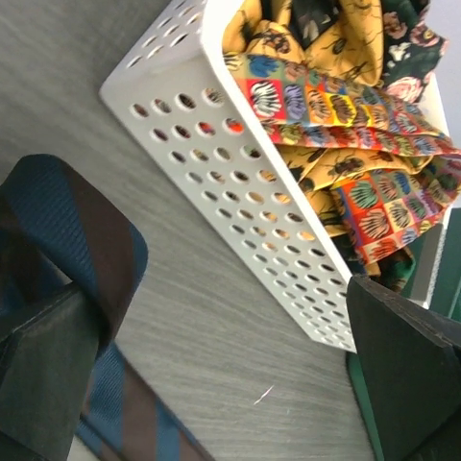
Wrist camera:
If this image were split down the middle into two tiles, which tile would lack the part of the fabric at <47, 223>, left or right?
right
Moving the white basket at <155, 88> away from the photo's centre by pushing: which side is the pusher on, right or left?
right
